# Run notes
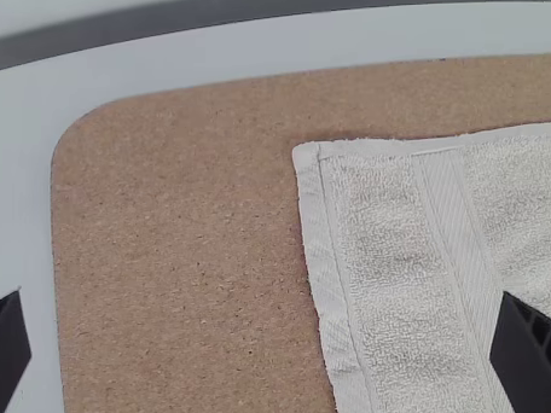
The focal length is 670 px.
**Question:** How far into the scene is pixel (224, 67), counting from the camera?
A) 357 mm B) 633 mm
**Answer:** A

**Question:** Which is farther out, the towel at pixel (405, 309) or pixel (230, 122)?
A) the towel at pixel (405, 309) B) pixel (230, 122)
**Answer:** B

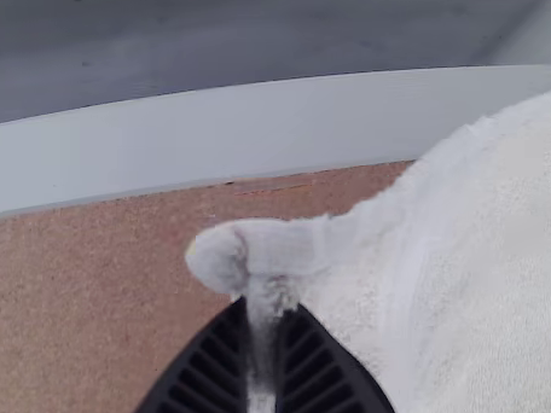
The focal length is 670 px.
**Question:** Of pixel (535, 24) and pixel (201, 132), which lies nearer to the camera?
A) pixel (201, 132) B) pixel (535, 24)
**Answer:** A

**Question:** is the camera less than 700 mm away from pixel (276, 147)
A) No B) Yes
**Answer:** B

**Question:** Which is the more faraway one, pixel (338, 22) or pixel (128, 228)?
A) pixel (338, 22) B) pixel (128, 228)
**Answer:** A

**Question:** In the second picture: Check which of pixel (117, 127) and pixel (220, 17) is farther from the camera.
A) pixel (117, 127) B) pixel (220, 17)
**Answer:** B

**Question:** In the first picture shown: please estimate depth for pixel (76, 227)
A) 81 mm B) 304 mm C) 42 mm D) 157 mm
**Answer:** B

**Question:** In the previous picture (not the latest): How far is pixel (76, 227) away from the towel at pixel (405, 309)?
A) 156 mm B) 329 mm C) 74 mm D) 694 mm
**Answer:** A

